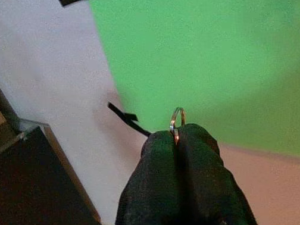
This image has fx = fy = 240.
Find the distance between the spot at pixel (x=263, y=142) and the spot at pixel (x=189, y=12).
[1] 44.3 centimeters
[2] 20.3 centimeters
2
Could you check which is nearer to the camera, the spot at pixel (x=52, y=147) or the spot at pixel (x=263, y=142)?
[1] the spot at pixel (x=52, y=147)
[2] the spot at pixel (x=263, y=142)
2
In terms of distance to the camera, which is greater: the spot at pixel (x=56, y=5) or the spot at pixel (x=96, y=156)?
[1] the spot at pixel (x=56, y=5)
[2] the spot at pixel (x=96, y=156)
2
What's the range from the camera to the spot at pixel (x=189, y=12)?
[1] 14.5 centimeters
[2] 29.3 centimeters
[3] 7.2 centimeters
2
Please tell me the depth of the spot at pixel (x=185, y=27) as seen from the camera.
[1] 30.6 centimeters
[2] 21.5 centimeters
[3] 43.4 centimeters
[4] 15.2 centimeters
1
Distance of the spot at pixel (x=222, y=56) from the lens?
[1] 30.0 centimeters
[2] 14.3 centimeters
1
